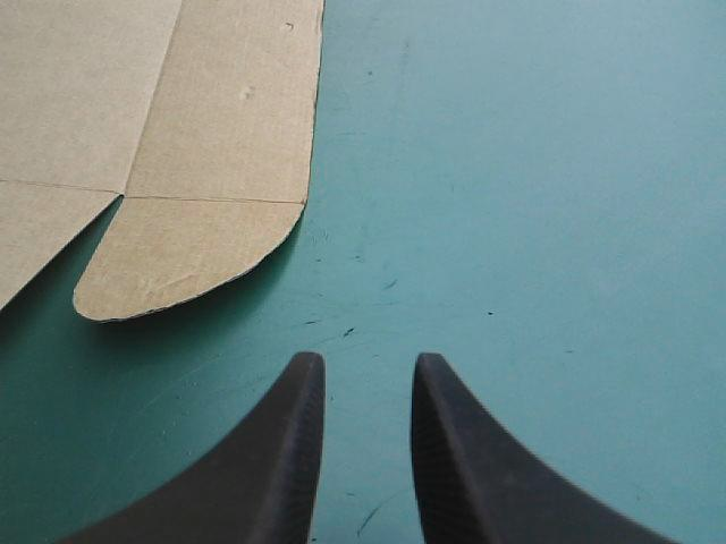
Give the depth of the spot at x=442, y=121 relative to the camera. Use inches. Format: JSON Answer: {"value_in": 13.1}
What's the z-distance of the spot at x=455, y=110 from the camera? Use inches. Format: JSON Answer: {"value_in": 13.4}
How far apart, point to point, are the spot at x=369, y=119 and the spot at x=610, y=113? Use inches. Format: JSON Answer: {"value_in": 5.7}
